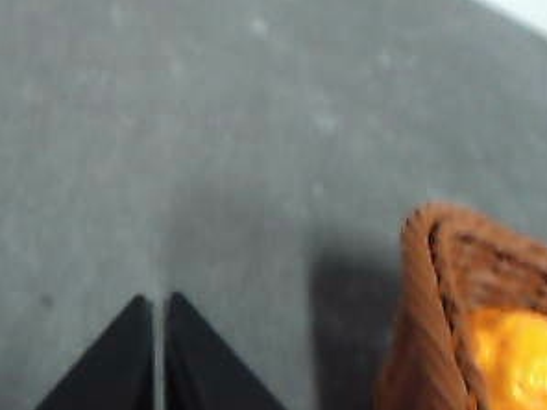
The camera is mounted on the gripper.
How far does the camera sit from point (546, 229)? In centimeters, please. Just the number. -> 51.9
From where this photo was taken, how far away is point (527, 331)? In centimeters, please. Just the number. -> 29.3
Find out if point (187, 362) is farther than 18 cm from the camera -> no
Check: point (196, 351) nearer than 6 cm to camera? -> no
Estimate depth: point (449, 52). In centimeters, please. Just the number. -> 65.4
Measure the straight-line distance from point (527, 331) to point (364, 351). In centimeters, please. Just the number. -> 7.2
